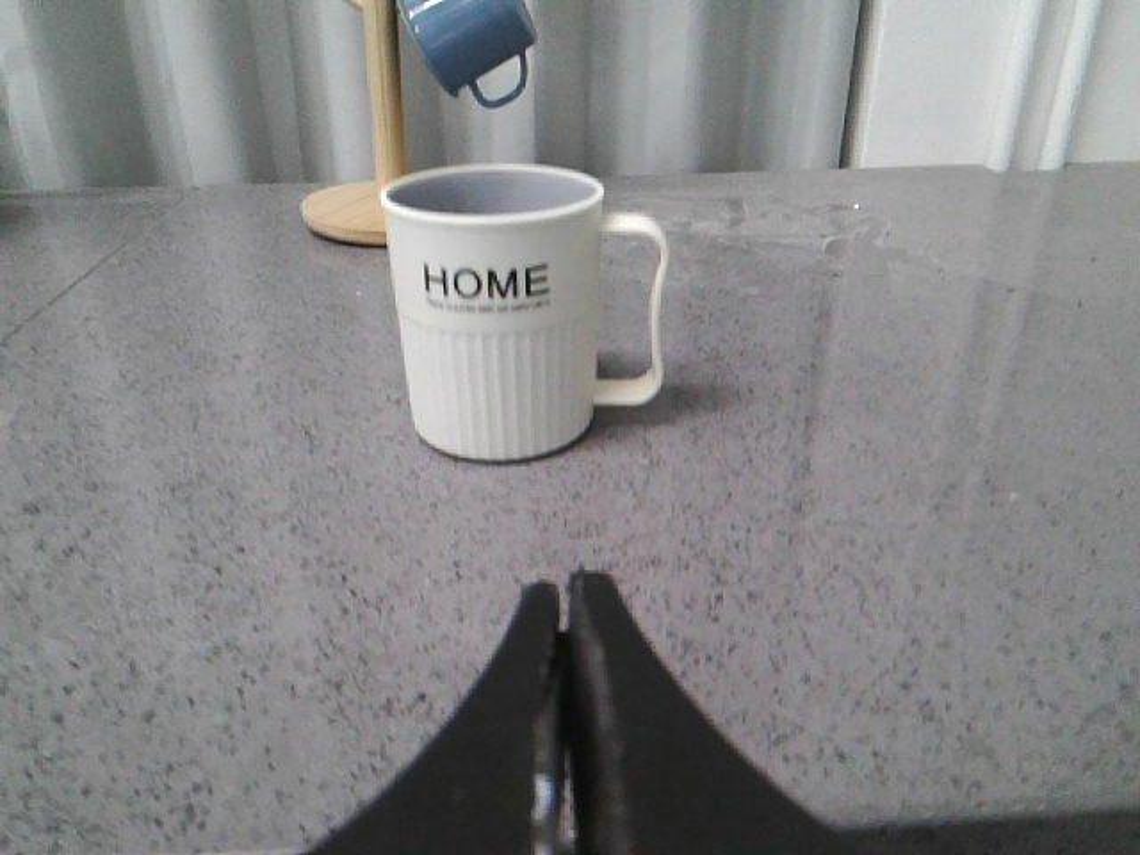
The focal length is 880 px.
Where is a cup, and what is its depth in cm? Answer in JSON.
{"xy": [492, 244], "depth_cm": 29.6}
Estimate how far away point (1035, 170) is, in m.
0.765
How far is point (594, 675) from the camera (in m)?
0.088
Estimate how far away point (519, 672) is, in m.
0.088
